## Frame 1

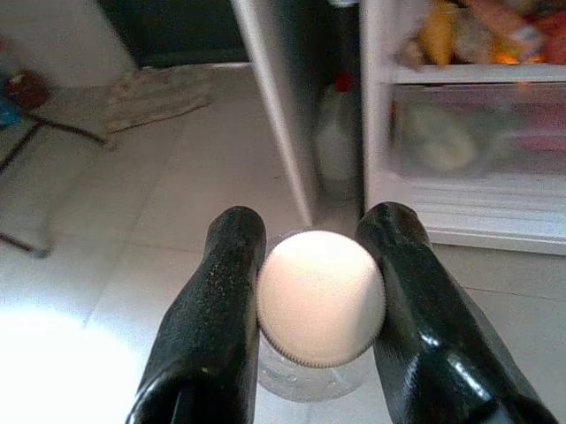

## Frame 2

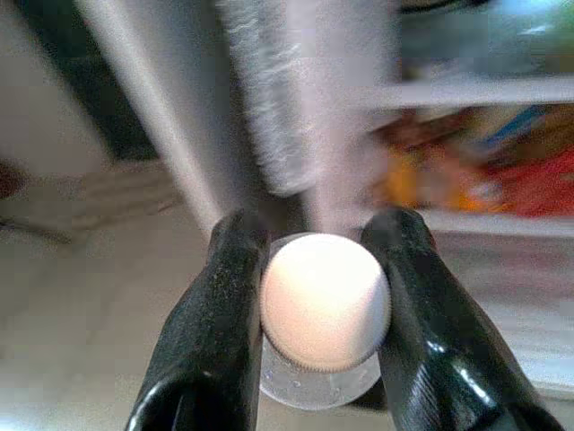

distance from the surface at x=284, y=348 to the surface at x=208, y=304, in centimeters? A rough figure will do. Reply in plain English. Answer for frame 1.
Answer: Going straight from the surface at x=284, y=348 to the surface at x=208, y=304 covers 2 cm.
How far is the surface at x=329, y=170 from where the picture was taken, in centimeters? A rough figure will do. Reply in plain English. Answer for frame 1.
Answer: Looking through the camera, the surface at x=329, y=170 is about 80 cm away.
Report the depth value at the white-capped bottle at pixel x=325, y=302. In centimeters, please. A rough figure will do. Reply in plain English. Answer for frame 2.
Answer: The white-capped bottle at pixel x=325, y=302 has a depth from the camera of 7 cm.
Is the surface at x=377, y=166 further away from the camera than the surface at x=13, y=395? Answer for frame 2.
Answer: no
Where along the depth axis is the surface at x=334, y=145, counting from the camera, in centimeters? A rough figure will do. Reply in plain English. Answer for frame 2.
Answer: The distance between the lens and the surface at x=334, y=145 is 34 cm.
